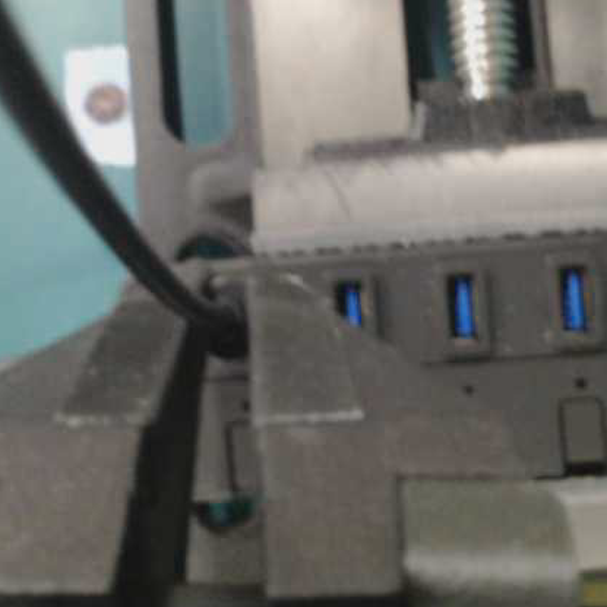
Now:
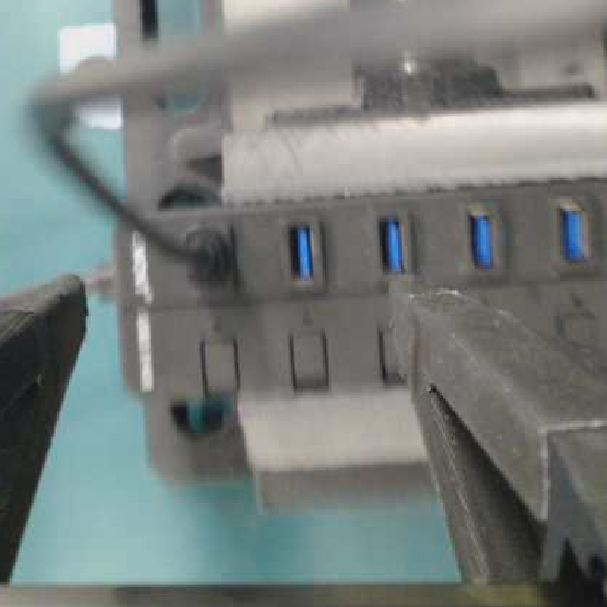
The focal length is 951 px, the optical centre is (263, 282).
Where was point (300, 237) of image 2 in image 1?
[349, 296]
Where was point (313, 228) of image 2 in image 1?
[365, 285]
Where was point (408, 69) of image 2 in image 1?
[477, 93]
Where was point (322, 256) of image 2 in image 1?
[376, 319]
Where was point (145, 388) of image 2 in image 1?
hidden
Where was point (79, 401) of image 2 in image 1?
hidden
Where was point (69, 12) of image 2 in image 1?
[75, 33]
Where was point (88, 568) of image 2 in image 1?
out of view
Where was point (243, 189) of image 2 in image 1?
[278, 236]
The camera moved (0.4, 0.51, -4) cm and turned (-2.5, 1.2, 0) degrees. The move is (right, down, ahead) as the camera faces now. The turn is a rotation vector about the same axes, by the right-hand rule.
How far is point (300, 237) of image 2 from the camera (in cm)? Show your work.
Match in image 1: (349, 296)
Lens distortion: small
Corrected for the turn = (349, 296) rotated by (2.5, -1.2, 0) degrees = (329, 255)
Disparity in x = 329 - 300 = 29 px
Pixels from centre = 329 - 263 = 66 px
Depth = (focal length · move right - pixels from centre · move ahead) / disparity = (951 · 0.4 - 66 · (-4)) / 29 = (380.4 - (-264)) / 29 = 644.4 / 29 = 22.2 cm
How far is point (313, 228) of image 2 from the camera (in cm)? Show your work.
Match in image 1: (365, 285)
Lens distortion: small
Corrected for the turn = (365, 285) rotated by (2.5, -1.2, 0) degrees = (345, 244)
Disparity in x = 345 - 313 = 32 px
Pixels from centre = 345 - 263 = 82 px
Depth = (focal length · move right - pixels from centre · move ahead) / disparity = (951 · 0.4 - 82 · (-4)) / 32 = (380.4 - (-328)) / 32 = 708.4 / 32 = 22.1 cm
